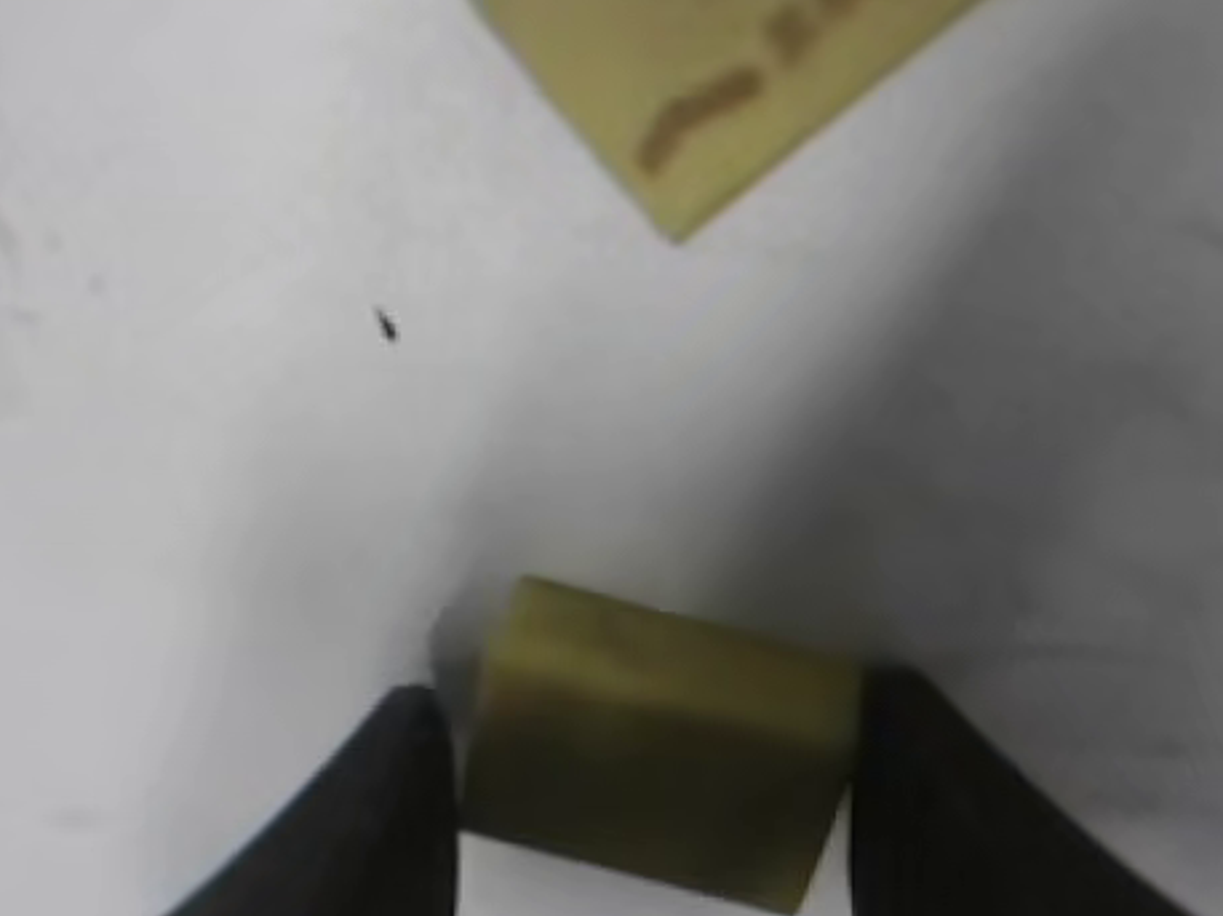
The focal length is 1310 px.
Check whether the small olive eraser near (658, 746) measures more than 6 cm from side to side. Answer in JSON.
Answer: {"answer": false}
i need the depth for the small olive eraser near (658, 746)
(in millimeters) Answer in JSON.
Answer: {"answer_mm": 113}
